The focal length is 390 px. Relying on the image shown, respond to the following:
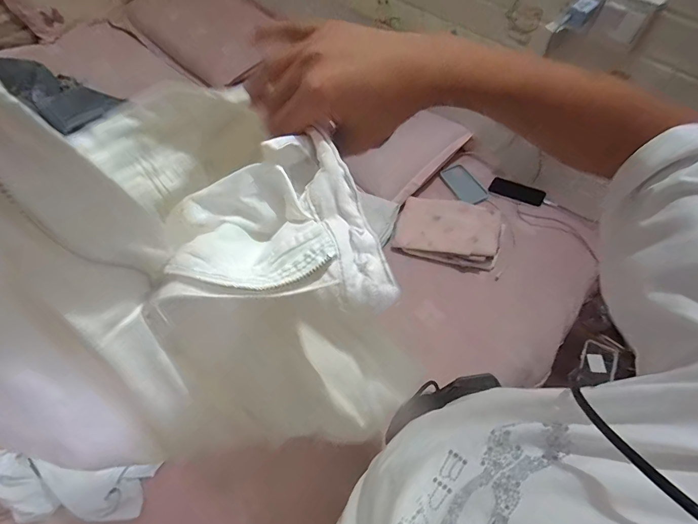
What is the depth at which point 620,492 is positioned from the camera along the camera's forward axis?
0.657 ft

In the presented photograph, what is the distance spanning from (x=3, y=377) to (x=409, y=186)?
3.295 feet

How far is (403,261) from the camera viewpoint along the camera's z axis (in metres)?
0.992

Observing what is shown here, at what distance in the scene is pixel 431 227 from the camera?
101.7 centimetres

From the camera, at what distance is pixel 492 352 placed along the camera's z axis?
0.893 metres

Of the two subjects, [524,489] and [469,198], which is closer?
[524,489]

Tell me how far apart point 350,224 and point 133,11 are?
1918mm

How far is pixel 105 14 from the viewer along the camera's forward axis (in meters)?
1.649

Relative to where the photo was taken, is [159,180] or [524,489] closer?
[524,489]

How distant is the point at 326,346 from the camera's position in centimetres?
41.1

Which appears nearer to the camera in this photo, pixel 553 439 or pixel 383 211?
pixel 553 439

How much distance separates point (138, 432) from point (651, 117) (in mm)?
423

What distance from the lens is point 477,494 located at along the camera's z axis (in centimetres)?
26.7

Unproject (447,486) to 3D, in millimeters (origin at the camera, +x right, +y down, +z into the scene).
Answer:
(74, 169, 296)

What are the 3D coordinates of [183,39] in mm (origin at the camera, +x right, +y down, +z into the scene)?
(-669, -899, 1593)

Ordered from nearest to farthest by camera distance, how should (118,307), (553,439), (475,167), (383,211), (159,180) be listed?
(118,307)
(553,439)
(159,180)
(383,211)
(475,167)

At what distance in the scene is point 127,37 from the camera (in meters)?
1.637

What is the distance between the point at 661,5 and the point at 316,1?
3.540ft

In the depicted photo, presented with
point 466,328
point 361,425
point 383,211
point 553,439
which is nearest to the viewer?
point 553,439

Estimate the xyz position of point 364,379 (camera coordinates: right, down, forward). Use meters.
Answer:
(0.018, 0.130, 0.434)

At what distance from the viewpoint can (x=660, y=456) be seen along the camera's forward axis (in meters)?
0.206

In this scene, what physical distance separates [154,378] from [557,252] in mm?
971

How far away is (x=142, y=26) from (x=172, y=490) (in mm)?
1743
